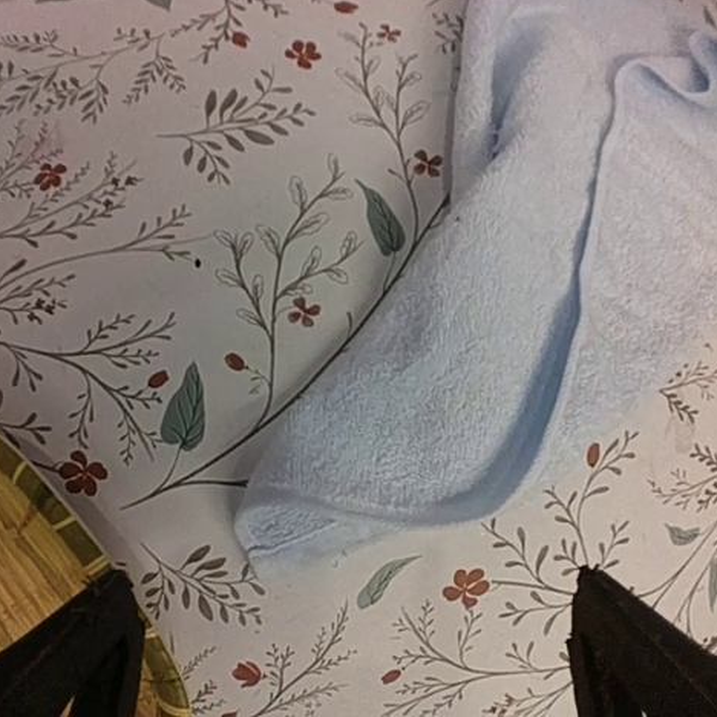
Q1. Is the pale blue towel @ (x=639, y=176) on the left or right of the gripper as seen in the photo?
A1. Going by the photo, right.

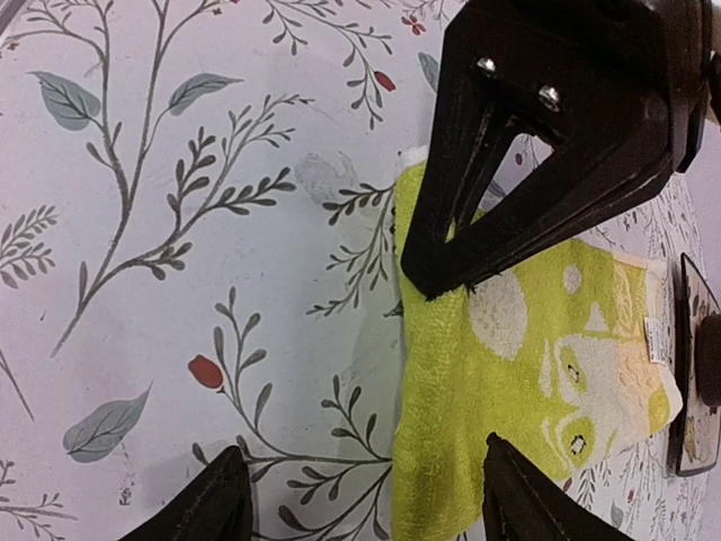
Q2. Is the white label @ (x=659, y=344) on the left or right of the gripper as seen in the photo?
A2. Going by the photo, right.

